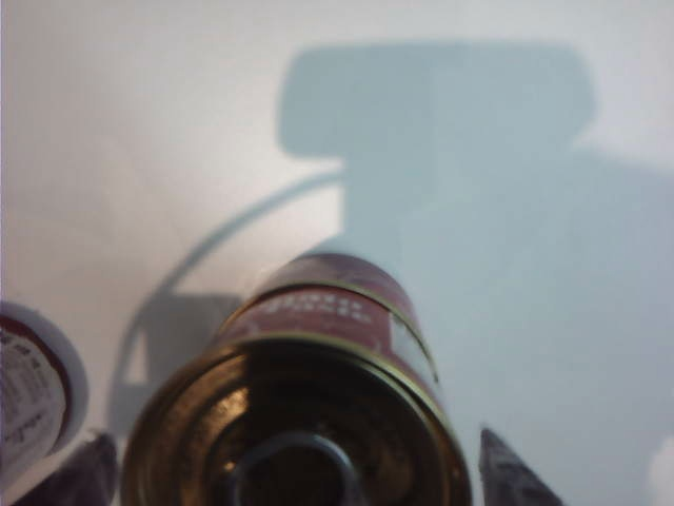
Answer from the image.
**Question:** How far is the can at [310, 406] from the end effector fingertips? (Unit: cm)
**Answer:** 2.6

